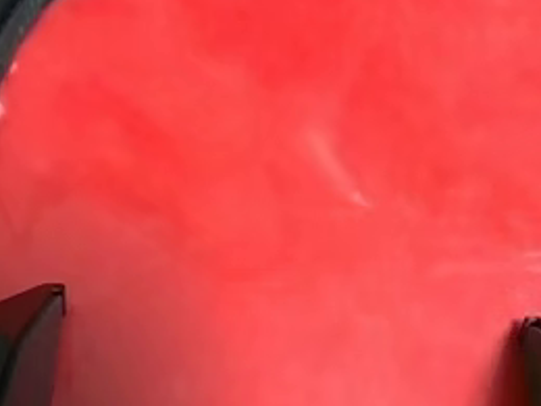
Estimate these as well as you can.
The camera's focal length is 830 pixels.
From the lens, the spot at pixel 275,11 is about 15.8 cm away.
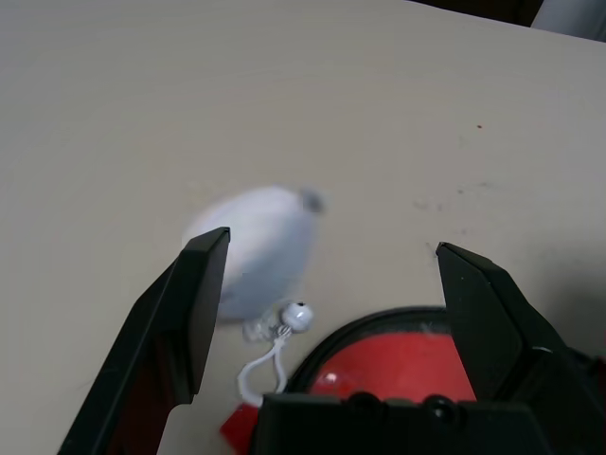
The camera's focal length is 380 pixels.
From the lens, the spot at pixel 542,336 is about 8.0 cm away.
